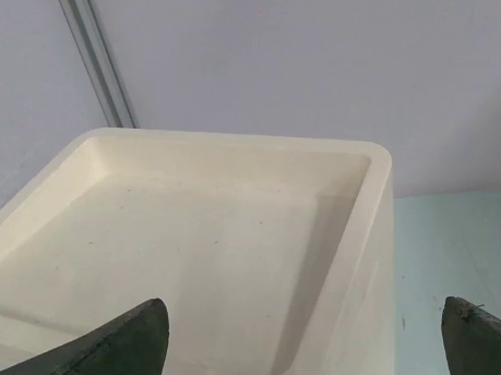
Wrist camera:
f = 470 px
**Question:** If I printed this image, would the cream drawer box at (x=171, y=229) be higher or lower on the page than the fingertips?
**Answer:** higher

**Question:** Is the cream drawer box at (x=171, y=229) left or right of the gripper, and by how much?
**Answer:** left: 9.5 centimeters

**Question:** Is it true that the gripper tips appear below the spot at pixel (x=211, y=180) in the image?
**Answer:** yep

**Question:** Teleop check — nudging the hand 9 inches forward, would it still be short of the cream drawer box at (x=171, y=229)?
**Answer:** nope

